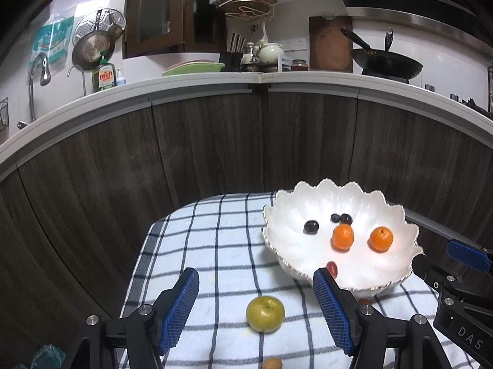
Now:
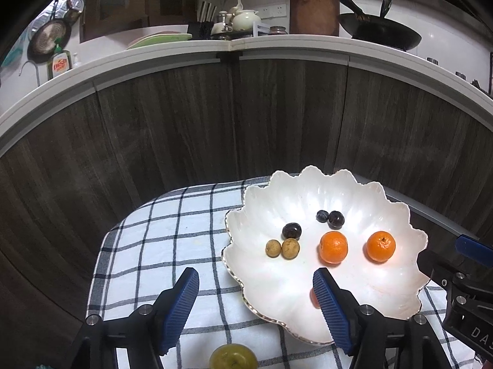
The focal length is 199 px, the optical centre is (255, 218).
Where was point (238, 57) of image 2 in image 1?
[267, 89]
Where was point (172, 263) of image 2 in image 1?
[215, 246]
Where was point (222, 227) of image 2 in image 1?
[255, 224]
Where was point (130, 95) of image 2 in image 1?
[179, 113]
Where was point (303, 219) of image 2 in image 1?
[319, 218]
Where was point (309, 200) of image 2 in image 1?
[325, 204]
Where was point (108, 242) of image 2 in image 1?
[154, 230]
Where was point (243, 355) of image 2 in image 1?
[275, 304]
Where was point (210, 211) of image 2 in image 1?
[245, 212]
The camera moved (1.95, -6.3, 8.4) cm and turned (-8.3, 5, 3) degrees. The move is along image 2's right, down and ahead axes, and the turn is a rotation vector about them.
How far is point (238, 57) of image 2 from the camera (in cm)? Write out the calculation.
Match in image 1: (267, 89)
Lens distortion: too large to triangulate
Depth by eye ≈ 48.5 cm
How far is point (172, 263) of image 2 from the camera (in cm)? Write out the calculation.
Match in image 1: (215, 246)
Lens distortion: too large to triangulate
Depth by eye ≈ 27.5 cm
